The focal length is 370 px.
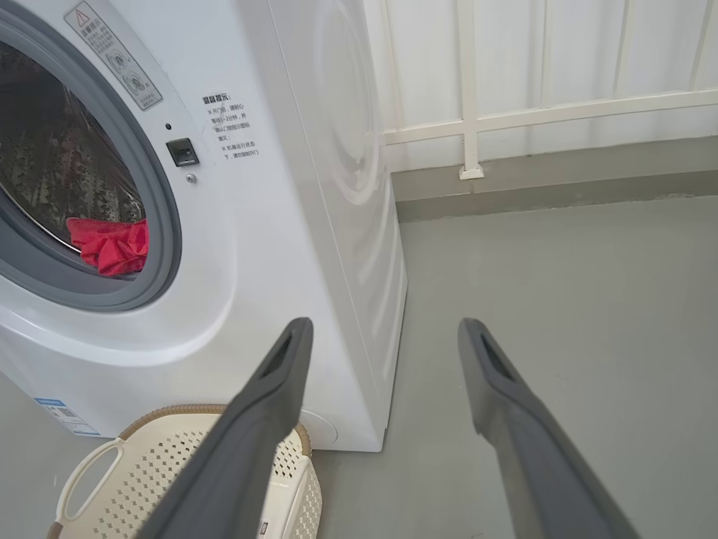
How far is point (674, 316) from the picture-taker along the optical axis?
2.096 feet

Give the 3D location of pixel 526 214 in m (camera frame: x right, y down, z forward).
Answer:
(0.494, -0.161, 1.082)

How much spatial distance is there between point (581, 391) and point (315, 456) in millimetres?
440

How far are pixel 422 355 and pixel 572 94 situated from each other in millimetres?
933

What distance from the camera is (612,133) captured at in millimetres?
1172

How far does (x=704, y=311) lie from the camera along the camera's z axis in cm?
63.0

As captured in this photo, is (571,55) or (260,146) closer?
(260,146)

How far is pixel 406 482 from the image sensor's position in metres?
0.50

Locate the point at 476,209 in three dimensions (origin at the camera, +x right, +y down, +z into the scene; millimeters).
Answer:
(361, -183, 1132)

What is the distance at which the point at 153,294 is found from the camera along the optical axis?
1.425ft

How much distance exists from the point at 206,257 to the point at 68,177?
49.0 centimetres

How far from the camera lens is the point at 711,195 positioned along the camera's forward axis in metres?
0.94

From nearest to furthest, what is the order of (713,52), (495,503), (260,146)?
(260,146) < (495,503) < (713,52)

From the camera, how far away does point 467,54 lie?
1.03 meters

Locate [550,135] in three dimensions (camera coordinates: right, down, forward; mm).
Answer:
(633, -444, 1223)

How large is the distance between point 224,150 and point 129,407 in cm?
48.6

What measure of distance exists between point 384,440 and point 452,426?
11.0 centimetres

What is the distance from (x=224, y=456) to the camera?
65 mm

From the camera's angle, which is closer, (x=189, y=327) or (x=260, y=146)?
(x=260, y=146)

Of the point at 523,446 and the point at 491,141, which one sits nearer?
the point at 523,446

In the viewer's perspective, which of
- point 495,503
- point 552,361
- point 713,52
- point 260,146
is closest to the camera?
point 260,146

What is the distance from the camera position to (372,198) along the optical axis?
1.899ft

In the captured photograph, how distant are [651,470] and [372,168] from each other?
1.897ft
